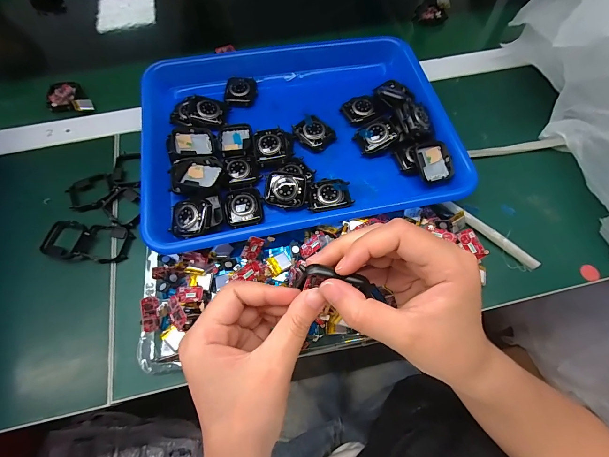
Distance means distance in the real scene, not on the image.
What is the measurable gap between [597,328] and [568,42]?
534 millimetres

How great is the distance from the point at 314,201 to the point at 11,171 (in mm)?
353

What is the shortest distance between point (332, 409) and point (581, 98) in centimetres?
47.6

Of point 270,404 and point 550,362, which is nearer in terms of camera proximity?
point 270,404

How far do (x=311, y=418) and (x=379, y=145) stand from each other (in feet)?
1.090

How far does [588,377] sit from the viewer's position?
58.3cm

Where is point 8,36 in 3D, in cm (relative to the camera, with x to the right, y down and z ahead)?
(-103.2, -66.9, 107.2)

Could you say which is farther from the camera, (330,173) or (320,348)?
(330,173)

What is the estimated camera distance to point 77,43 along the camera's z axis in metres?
1.273

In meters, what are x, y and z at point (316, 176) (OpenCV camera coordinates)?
(0.013, -0.056, 0.332)

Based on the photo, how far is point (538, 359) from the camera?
634mm

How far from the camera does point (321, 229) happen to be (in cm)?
29.3

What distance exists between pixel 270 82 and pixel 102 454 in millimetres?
874

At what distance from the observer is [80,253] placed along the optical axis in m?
0.306

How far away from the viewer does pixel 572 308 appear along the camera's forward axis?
597 mm

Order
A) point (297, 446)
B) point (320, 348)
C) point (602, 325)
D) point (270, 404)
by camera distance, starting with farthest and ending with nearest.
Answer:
point (602, 325), point (297, 446), point (320, 348), point (270, 404)

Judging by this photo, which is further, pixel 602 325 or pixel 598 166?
pixel 602 325

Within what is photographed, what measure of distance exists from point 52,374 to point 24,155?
0.837 ft

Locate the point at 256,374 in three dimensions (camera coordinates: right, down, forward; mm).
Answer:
(-26, 80, 169)

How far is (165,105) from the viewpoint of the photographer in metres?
0.360

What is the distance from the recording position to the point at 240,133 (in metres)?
0.351

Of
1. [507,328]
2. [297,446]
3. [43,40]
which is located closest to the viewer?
[297,446]

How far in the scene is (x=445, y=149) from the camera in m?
0.326
